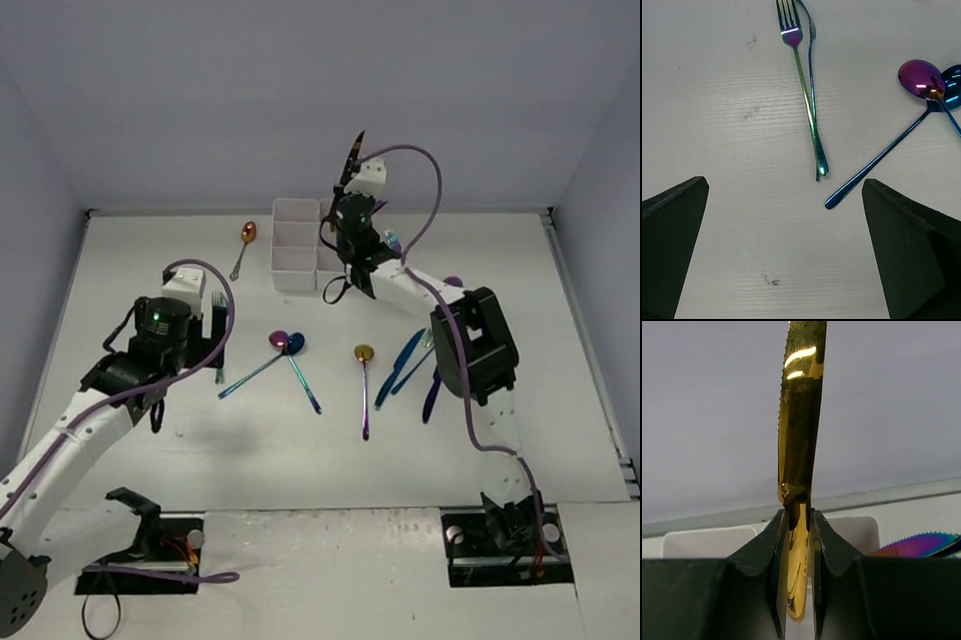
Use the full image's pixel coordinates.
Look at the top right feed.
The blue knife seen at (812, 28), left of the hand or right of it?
Right.

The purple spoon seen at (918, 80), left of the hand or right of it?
Right.

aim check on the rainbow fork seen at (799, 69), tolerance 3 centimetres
Nope.

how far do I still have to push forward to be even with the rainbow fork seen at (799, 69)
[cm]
Approximately 19.1 centimetres.

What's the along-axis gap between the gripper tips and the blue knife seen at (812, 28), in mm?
Looks like 230 millimetres.

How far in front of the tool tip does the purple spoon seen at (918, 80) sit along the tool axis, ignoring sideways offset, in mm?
Estimated 161 millimetres.

